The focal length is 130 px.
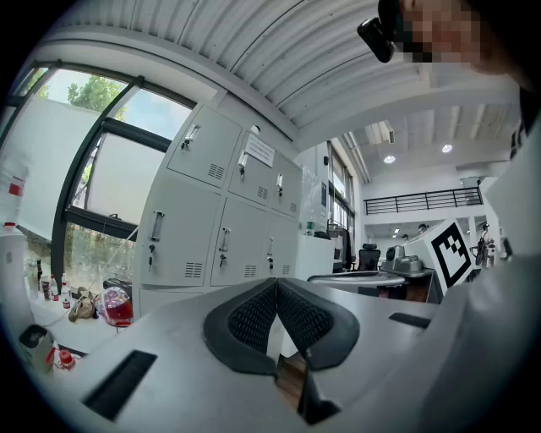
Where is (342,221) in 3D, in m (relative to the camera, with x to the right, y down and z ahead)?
(2.396, 0.192, 4.085)

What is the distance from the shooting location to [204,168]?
523 millimetres

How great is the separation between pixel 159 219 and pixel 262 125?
5.123ft

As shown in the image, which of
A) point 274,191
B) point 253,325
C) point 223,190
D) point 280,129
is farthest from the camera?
point 280,129

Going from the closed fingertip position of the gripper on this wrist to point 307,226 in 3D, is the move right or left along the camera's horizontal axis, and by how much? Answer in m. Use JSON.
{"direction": "right", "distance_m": 0.275}

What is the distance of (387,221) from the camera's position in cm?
442.1

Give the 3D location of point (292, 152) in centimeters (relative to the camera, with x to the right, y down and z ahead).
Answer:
(28.0, -94.0, 176.0)

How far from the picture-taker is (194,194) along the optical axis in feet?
1.59

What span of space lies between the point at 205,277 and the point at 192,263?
3.52 inches

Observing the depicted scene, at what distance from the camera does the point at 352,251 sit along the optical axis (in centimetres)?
245.9

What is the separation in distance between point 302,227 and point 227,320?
3.237ft

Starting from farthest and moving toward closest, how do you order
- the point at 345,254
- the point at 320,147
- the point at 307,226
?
the point at 320,147 → the point at 345,254 → the point at 307,226

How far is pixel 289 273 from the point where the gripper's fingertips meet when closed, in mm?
831

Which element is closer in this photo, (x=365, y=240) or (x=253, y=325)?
(x=253, y=325)

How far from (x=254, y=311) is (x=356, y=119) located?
1.87m

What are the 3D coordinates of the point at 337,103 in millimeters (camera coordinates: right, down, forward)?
(805, -1408, 1185)

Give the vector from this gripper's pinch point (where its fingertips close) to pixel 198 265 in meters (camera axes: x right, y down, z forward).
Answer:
(-0.320, 0.154, 0.361)

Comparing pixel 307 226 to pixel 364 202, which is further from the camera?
pixel 364 202

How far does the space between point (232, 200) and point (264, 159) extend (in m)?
0.35

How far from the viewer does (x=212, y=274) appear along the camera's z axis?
20.08 inches

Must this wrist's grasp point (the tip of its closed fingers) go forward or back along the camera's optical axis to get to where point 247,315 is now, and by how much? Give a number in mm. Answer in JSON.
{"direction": "back", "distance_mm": 43}

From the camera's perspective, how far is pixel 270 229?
0.77m

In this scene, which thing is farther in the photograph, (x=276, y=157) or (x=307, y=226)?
(x=307, y=226)

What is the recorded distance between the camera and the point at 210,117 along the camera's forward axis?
1.754ft

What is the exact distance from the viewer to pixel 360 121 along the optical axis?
111.9 centimetres

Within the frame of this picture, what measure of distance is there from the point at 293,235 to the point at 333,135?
1.48 metres

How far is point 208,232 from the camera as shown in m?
0.52
